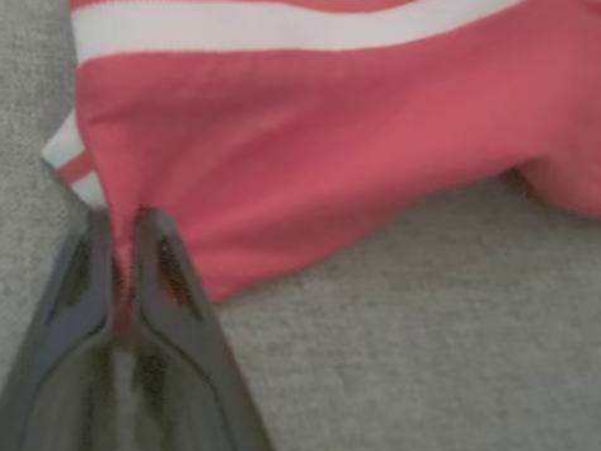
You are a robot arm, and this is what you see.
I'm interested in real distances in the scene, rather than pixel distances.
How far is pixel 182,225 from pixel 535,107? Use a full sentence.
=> The actual distance between pixel 182,225 and pixel 535,107 is close to 8.0 cm.
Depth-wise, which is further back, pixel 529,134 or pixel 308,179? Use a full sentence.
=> Looking at pixel 529,134 and pixel 308,179, the one further back is pixel 529,134.
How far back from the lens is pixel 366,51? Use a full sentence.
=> Pixel 366,51 lies at roughly 12.6 cm from the camera.
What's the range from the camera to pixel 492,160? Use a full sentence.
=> From the viewpoint of this photo, pixel 492,160 is 13.0 cm away.
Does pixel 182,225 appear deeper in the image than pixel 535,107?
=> nope
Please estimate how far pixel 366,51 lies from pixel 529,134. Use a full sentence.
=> As the crow flies, pixel 366,51 to pixel 529,134 is 3.6 cm.
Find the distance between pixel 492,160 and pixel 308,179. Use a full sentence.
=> Pixel 492,160 and pixel 308,179 are 3.7 cm apart.
